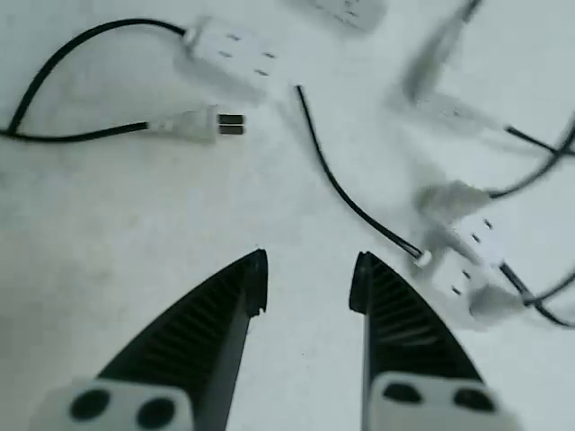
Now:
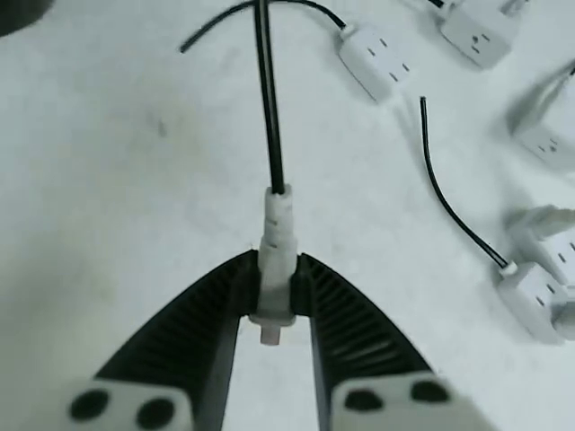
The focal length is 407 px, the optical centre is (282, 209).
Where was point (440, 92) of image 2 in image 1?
[320, 73]
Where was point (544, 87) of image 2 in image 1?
[439, 39]
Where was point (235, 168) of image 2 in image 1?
[101, 216]
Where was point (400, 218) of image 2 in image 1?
[299, 228]
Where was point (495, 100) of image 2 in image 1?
[388, 65]
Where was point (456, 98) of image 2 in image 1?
[343, 74]
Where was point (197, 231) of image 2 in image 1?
[71, 298]
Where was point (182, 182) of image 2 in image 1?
[43, 247]
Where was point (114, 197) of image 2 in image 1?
out of view
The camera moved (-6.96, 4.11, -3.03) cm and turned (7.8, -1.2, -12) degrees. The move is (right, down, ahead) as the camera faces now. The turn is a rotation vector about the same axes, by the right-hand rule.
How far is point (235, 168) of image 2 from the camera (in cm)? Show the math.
Match in image 1: (101, 216)
Lens distortion: small
Corrected for the turn = (101, 216) rotated by (-7.8, 1.2, 12) degrees = (107, 234)
Parallax in x = 107 - 235 = -128 px
Pixels from centre = 107 - 282 = -175 px
Depth = (focal length * move right - pixels from centre * move ahead) / parallax = (407 * (-6.96) - (-175) * (-3.03)) / (-128) = (-2832.72 - 530.25) / (-128) = -3362.97 / (-128) = 26.3 cm
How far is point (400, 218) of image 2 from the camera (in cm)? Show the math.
Match in image 1: (299, 228)
Lens distortion: small
Corrected for the turn = (299, 228) rotated by (-7.8, 1.2, 12) degrees = (298, 288)
Parallax in x = 298 - 400 = -102 px
Pixels from centre = 298 - 282 = 16 px
Depth = (focal length * move right - pixels from centre * move ahead) / parallax = (407 * (-6.96) - 16 * (-3.03)) / (-102) = (-2832.72 - (-48.48)) / (-102) = -2784.24 / (-102) = 27.3 cm
